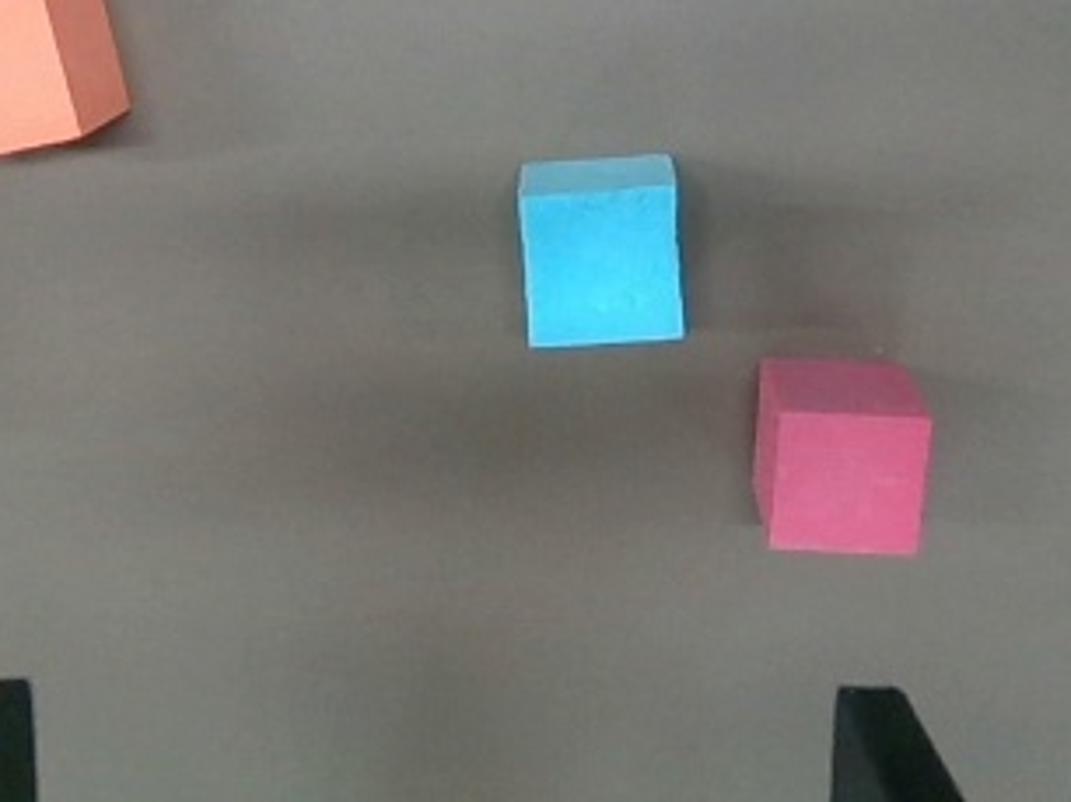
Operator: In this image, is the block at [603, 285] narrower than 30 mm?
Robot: no
